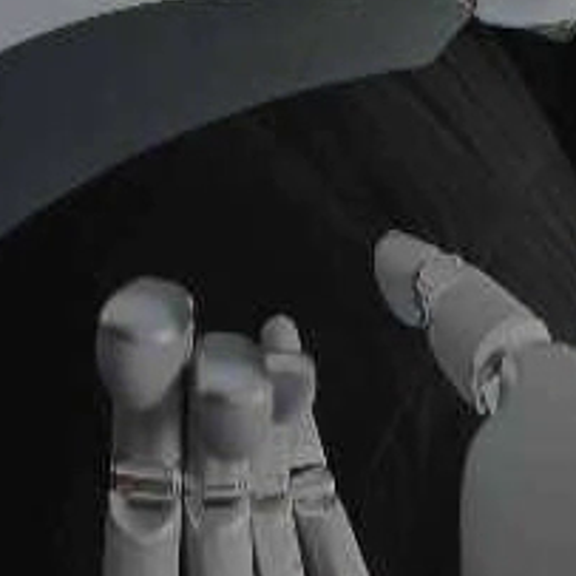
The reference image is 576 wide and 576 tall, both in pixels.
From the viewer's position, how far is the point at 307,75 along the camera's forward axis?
0.46m

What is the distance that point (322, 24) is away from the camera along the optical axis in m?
0.39

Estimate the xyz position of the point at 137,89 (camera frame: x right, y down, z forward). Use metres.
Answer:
(-0.115, -0.120, 0.273)

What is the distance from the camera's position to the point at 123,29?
22.3cm

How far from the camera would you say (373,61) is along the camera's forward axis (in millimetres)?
567

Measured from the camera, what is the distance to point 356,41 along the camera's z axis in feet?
1.55

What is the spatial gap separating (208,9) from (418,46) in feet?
1.70

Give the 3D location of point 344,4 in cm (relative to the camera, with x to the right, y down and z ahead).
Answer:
(4.9, -24.9, 38.1)

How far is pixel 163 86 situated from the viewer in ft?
0.96

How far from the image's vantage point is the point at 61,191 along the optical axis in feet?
0.90

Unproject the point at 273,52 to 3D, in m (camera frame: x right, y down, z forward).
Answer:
(-0.021, -0.191, 0.372)

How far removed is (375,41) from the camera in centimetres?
50.9

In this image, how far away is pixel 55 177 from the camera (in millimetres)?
261
